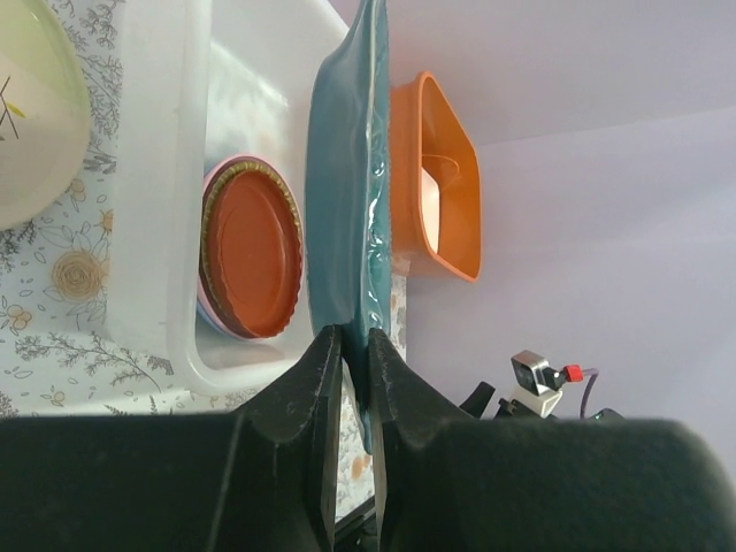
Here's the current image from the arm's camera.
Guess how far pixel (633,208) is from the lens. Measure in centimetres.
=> 85.6
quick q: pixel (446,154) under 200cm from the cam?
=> Yes
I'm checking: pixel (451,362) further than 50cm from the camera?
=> Yes
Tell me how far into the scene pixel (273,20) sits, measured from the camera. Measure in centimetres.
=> 46.4
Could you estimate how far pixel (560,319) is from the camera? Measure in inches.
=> 35.2
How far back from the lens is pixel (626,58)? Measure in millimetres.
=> 673
